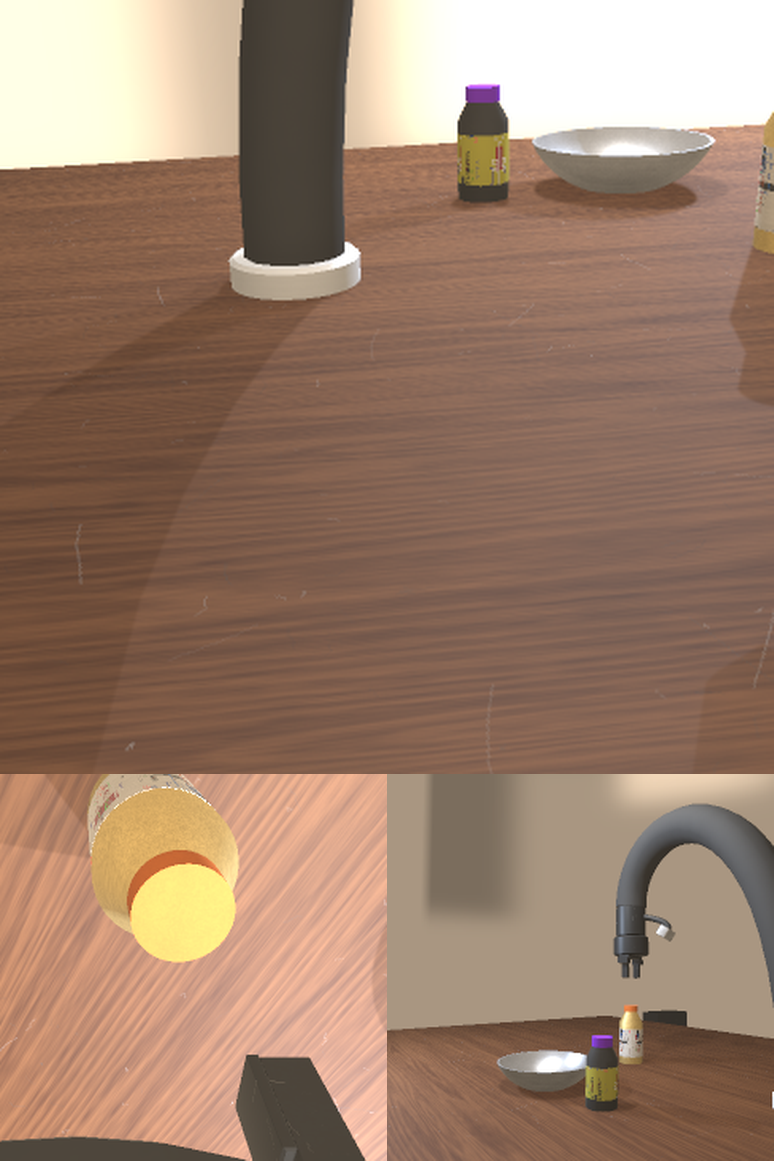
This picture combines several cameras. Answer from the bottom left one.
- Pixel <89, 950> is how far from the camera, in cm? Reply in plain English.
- It's 29.7 cm away.
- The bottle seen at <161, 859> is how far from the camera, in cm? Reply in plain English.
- It's 16.2 cm away.
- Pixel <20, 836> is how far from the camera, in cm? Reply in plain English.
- It's 26.2 cm away.
